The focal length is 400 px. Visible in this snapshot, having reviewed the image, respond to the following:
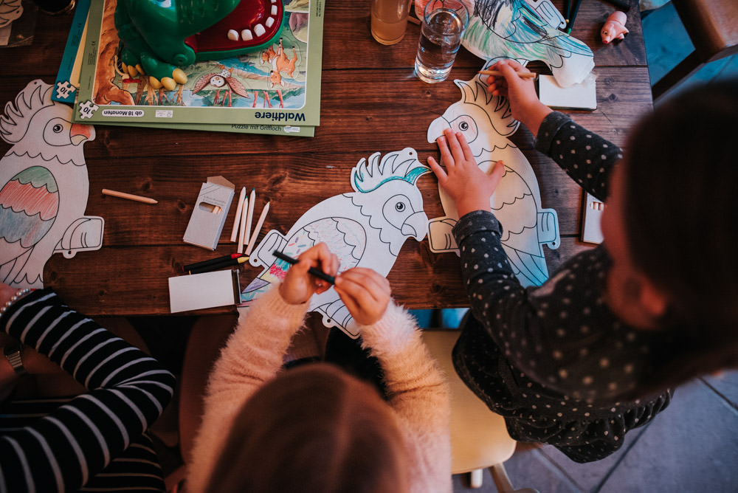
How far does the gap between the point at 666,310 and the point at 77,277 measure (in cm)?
95

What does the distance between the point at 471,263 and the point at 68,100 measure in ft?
2.92

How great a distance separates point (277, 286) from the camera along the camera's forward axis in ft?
2.29

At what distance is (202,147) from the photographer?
82cm

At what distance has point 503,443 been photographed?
2.92 ft

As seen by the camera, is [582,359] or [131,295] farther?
[131,295]

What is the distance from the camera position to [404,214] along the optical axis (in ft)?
2.63

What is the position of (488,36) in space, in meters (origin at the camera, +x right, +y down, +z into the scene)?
(0.26, -0.46, 0.87)

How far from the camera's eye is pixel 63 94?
0.83 meters

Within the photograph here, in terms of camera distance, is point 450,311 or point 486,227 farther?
point 450,311

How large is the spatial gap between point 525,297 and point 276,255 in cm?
42

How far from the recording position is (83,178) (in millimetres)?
802

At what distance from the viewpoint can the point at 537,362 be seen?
565 mm

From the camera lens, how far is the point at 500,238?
787mm

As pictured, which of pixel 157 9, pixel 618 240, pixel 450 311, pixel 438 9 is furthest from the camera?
pixel 450 311

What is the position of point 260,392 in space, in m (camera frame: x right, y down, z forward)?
(-0.14, 0.19, 0.51)

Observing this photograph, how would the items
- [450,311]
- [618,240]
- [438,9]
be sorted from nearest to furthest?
[618,240], [438,9], [450,311]

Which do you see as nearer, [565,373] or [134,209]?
[565,373]

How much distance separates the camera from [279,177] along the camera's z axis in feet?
2.66

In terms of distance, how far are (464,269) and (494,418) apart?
399 mm

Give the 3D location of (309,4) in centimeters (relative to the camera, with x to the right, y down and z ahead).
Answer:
(-13, -53, 88)

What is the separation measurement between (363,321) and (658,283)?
42 centimetres

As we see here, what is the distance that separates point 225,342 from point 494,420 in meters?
0.66
